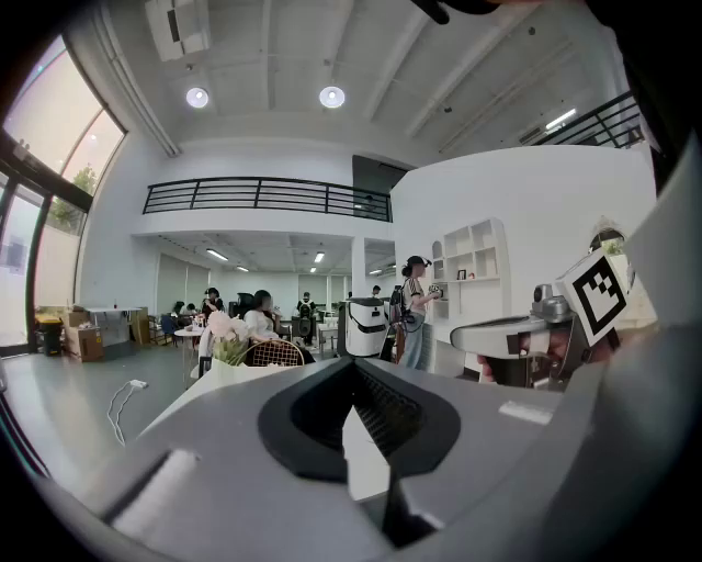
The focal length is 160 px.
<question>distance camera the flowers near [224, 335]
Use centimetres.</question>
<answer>It's roughly 35 centimetres from the lens.</answer>
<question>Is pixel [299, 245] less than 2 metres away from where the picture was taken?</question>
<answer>no</answer>
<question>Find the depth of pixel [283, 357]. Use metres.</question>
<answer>Approximately 1.27 metres.</answer>
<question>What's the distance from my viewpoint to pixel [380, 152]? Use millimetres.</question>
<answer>Its depth is about 3915 millimetres.</answer>
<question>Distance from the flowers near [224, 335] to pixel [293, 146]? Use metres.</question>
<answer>My estimate is 4.79 metres.</answer>
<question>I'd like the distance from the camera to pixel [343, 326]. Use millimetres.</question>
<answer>The camera is 2574 millimetres from pixel [343, 326].</answer>
